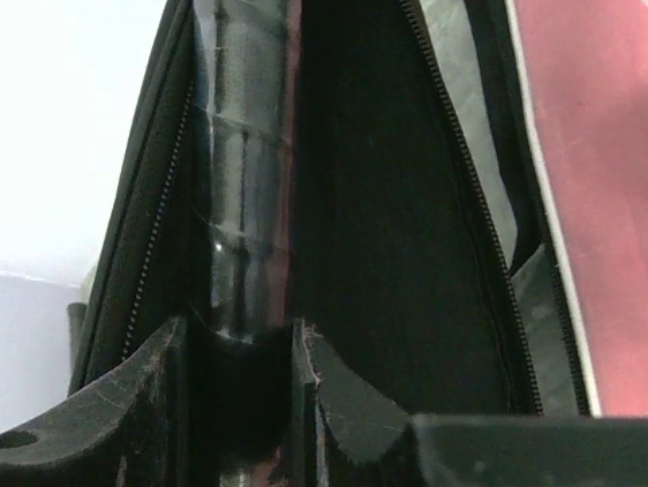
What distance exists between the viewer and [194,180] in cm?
13.1

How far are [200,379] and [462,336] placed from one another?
76 millimetres

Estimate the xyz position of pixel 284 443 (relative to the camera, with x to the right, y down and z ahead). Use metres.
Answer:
(-0.009, 0.045, 0.130)

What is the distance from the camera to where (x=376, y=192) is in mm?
164

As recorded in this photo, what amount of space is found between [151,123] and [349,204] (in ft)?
0.195

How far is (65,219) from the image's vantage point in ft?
2.316

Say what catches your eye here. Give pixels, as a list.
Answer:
- dark film-wrapped racket handle (241, 116)

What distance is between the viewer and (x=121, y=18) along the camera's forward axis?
1.518ft

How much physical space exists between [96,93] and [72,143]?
82 millimetres

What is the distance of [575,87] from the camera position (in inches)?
8.07

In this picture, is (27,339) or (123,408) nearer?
(123,408)

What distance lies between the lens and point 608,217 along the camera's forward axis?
19.4 cm

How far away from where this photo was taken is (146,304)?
0.414ft

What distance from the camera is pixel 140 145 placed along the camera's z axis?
0.126 metres

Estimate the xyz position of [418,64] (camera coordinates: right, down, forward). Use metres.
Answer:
(0.025, -0.049, 0.164)

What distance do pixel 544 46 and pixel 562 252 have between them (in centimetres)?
7.4

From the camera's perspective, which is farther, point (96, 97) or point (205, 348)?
point (96, 97)

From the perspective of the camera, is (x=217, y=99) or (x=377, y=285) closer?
(x=217, y=99)
